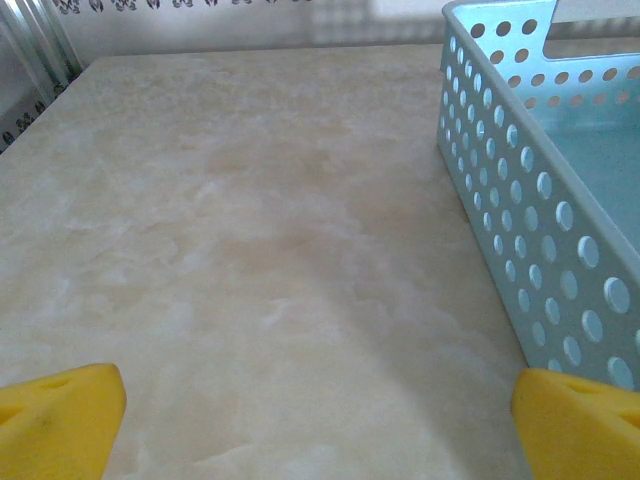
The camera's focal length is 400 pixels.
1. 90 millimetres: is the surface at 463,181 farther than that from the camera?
yes
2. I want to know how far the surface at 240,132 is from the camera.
295 millimetres
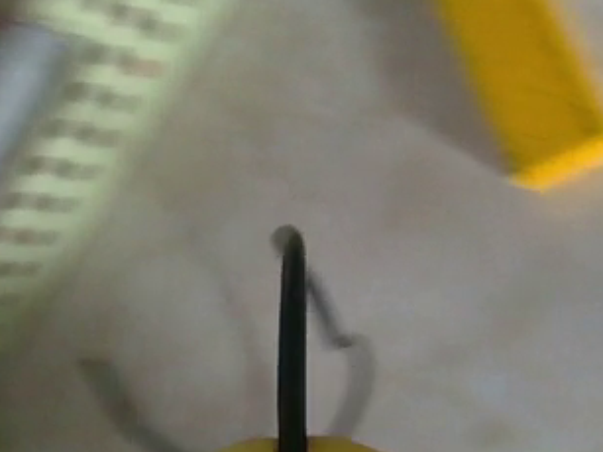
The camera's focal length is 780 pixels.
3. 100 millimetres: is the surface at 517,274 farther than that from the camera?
yes
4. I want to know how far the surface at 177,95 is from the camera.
289 millimetres
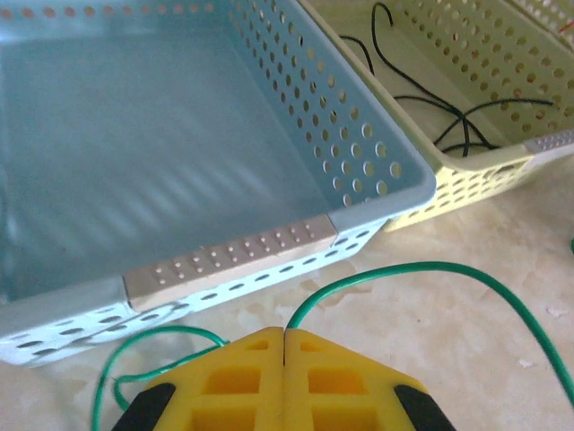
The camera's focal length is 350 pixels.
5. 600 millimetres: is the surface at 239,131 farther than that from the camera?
no
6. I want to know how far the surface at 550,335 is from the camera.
231 millimetres
